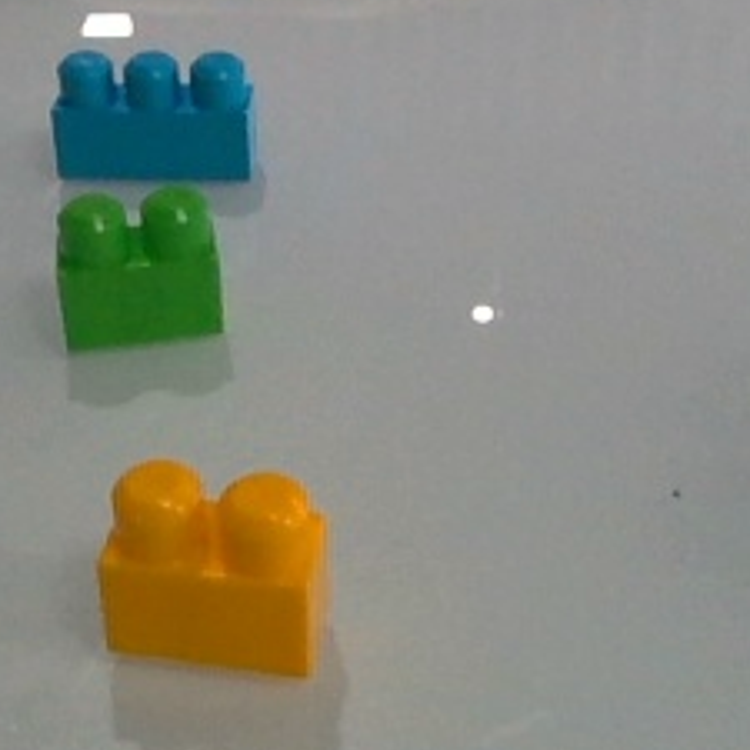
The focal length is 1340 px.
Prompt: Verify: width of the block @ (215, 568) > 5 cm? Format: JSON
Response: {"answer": true}

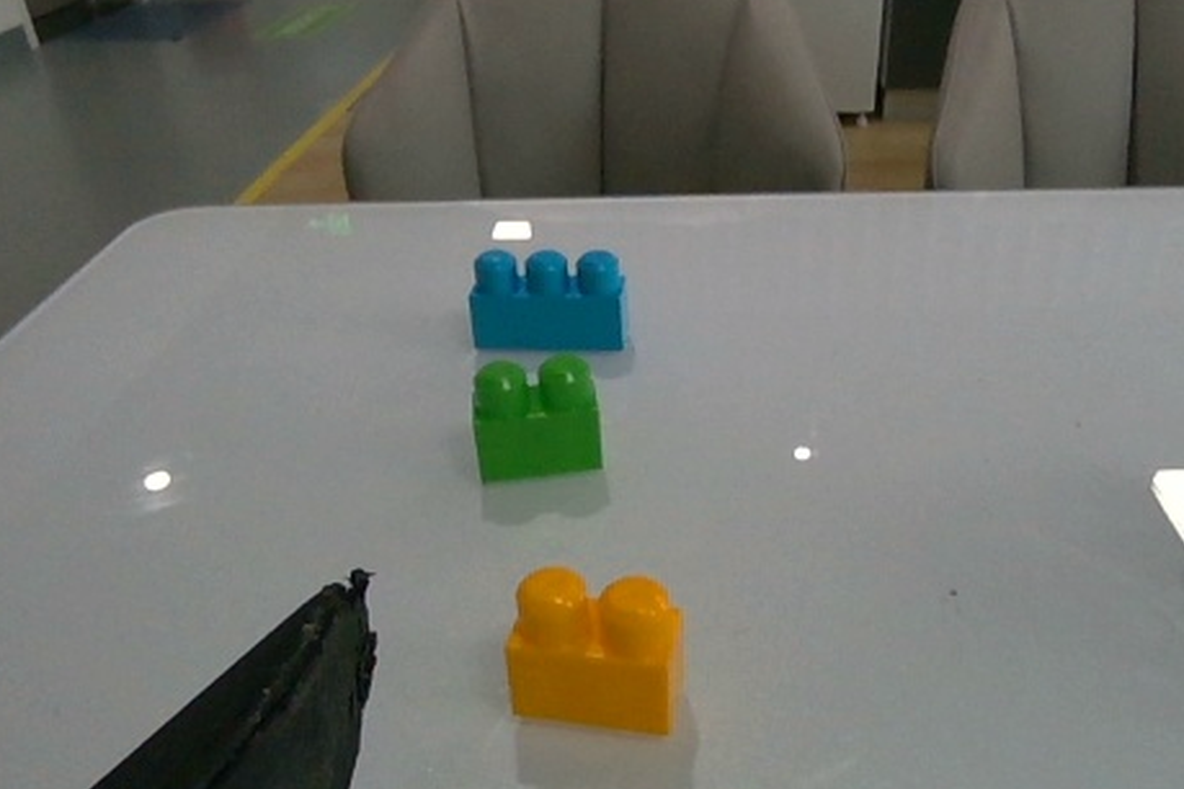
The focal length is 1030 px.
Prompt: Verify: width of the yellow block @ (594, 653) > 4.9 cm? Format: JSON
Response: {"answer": true}

